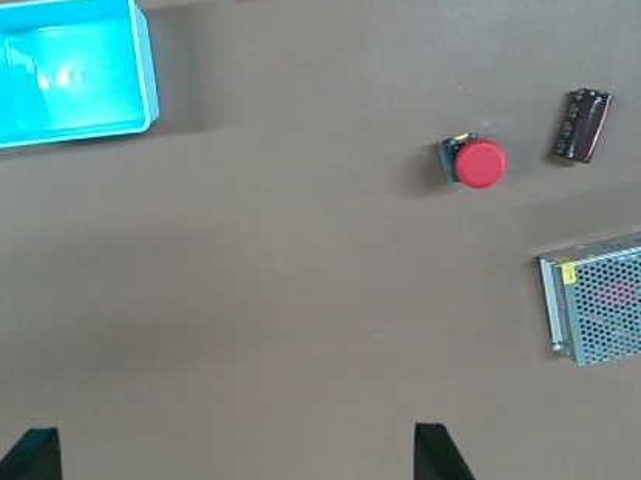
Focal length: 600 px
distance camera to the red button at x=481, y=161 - 18.4 in.
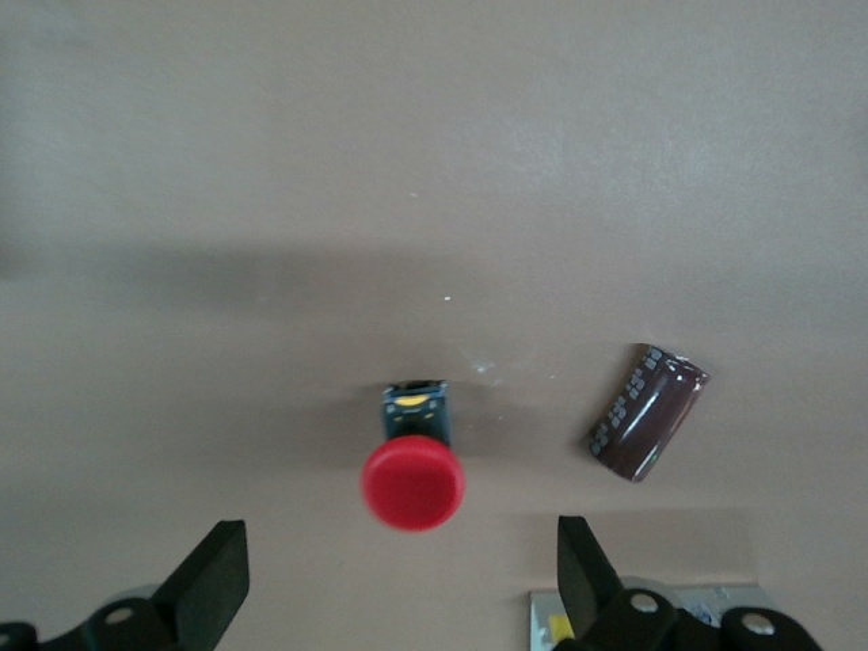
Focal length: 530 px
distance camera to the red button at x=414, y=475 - 7.8 in.
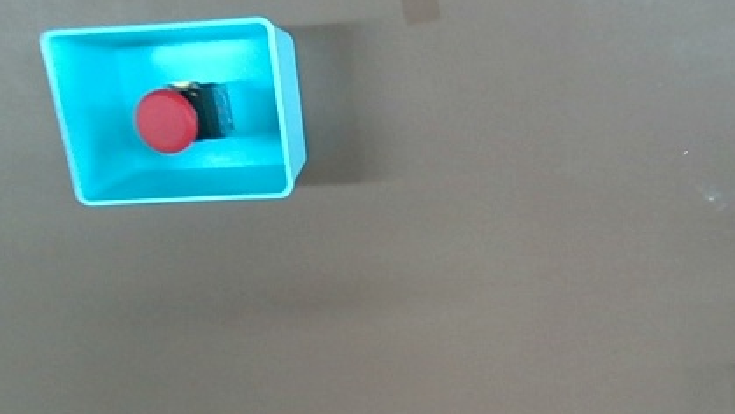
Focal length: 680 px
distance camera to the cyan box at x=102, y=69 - 18.2 in.
